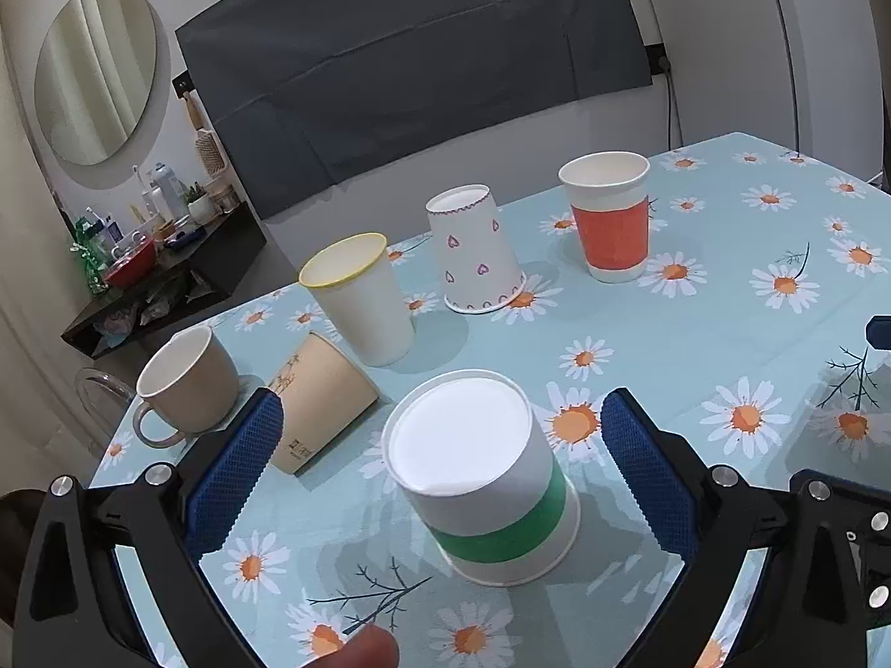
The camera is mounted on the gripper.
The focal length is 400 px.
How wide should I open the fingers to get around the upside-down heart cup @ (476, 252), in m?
0.061 meters
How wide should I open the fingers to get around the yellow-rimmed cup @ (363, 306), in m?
0.059 meters
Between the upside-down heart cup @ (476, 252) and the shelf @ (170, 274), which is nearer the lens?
The upside-down heart cup
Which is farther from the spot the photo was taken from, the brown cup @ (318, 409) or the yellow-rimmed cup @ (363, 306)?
The yellow-rimmed cup
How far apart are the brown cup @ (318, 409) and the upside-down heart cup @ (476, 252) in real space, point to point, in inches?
6.5 inches
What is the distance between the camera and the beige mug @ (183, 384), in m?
0.273 meters
